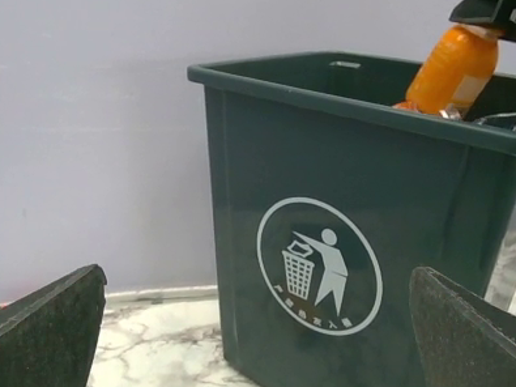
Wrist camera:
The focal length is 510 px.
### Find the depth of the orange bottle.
436 mm

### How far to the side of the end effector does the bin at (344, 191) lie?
Right: 57 mm

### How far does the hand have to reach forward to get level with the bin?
190 mm

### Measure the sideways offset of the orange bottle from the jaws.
Right: 161 mm

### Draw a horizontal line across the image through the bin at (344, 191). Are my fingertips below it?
Yes

